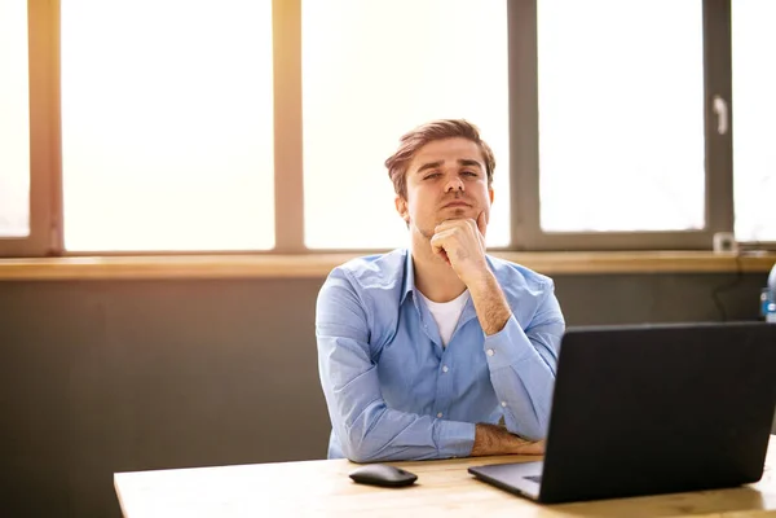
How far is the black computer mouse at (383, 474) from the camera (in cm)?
136.1
